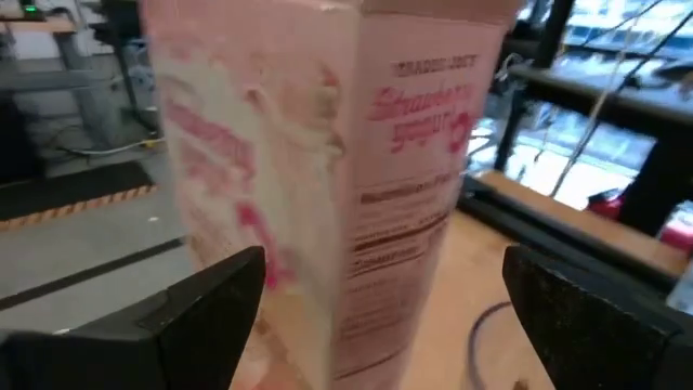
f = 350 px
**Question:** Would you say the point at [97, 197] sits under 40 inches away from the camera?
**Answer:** No

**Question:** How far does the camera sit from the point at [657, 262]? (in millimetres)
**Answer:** Around 436 millimetres.

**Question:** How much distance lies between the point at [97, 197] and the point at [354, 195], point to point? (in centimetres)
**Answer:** Just about 229.2 centimetres.

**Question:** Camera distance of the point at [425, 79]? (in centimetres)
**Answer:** Around 8.5 centimetres.

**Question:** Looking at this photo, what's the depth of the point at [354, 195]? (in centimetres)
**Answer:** Looks like 9.1 centimetres.

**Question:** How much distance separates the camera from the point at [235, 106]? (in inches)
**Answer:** I'd say 4.8 inches.

